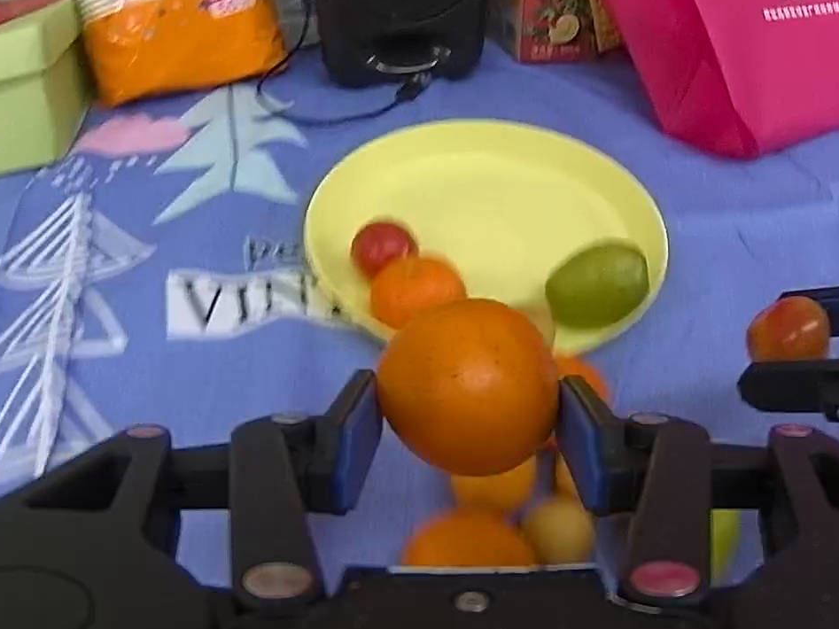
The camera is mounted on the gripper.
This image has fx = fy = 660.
<question>Which direction word would guide someone correctly about where the red fruit at (382,244) is relative to the green fruit at (595,282), right or left?</question>
<answer>left</answer>
<question>Which of the red fruit at (382,244) or the green fruit at (595,282) does not have the other one to its right, from the camera's view?</question>
<answer>the green fruit</answer>
